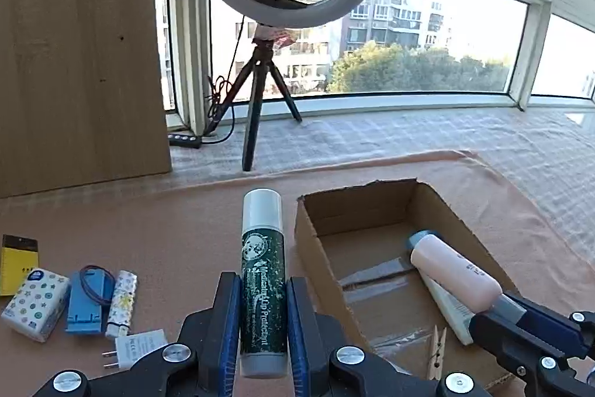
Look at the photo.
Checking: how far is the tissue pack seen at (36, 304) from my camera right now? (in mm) ~293 millimeters
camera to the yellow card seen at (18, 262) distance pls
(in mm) ~352 millimeters
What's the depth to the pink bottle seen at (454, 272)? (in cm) ~15.6 centimeters
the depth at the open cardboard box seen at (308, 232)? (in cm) ~34.9 centimeters
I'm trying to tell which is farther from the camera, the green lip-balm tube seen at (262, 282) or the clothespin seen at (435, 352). the clothespin
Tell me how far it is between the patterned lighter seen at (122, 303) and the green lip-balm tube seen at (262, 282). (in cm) ~26.4 centimeters
